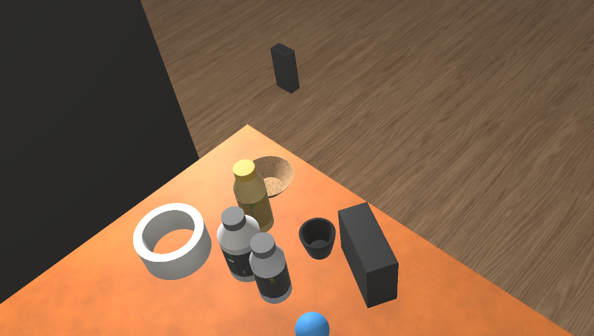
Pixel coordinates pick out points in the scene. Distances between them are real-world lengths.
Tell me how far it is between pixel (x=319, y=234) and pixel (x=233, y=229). around 6 inches
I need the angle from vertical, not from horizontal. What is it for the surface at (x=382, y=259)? around 90 degrees
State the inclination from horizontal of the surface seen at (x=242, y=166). around 0 degrees
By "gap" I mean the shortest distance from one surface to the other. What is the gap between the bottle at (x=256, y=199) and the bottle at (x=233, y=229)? around 1 inch
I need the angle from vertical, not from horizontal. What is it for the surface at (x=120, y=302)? around 90 degrees
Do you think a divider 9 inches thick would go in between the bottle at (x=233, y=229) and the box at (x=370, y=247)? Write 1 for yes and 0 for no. 0
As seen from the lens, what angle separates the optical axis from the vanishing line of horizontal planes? around 47 degrees
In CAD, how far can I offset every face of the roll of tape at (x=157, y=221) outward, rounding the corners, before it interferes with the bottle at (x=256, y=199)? around 2 inches
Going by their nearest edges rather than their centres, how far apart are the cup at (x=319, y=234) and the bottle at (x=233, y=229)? around 2 inches
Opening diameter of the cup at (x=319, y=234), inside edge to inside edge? around 2 inches
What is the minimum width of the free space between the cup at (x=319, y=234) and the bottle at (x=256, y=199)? around 2 inches
